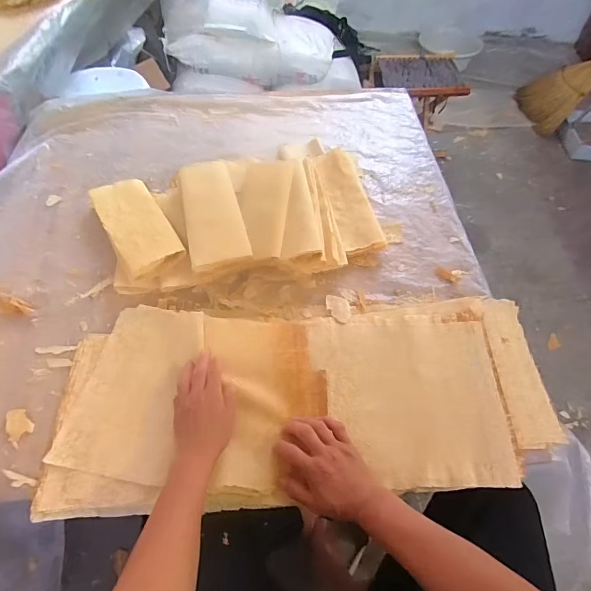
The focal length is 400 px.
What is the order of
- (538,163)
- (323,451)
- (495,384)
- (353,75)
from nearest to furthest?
(323,451) → (495,384) → (538,163) → (353,75)

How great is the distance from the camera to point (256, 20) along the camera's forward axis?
66.51 inches

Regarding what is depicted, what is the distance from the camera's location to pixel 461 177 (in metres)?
1.745

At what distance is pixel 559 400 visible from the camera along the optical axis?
3.942 ft

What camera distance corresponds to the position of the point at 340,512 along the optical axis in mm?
515

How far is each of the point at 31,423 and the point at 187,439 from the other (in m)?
0.277

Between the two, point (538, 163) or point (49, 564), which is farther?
point (538, 163)

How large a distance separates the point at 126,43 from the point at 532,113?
182.0cm

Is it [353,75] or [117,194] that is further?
[353,75]

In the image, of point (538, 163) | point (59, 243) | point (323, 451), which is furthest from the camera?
point (538, 163)

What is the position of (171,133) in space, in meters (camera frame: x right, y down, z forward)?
(-0.313, -0.409, 1.010)

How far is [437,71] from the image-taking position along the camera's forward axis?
154.3 cm

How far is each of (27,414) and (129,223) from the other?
0.369 m

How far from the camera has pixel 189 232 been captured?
2.413 feet

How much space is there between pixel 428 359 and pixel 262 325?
0.285 m

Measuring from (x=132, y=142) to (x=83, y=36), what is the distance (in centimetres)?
52.9

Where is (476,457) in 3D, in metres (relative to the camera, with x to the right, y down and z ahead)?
(0.264, 0.236, 0.583)

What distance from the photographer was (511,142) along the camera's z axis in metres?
1.743

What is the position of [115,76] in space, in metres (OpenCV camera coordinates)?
(-0.568, -0.691, 1.263)

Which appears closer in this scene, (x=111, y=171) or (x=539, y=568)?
(x=539, y=568)

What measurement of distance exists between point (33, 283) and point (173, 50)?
132.8cm

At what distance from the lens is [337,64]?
1.975 metres

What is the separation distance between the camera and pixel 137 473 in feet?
1.847
